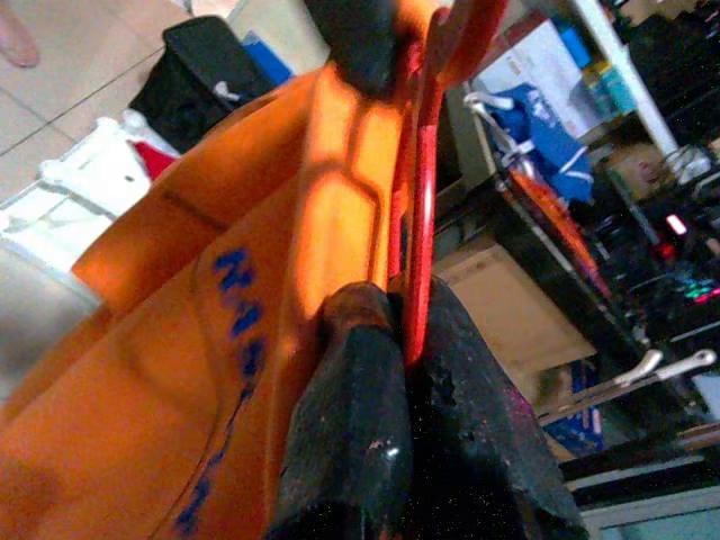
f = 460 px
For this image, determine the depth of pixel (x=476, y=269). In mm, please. I'd say 973 millimetres.
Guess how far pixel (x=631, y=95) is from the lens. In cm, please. It's about 113.8 centimetres away.
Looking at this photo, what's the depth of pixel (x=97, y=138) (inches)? It's 38.9 inches away.
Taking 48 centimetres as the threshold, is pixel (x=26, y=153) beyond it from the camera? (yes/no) Yes
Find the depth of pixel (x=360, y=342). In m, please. Depth: 0.069 metres.
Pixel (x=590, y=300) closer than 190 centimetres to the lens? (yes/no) Yes
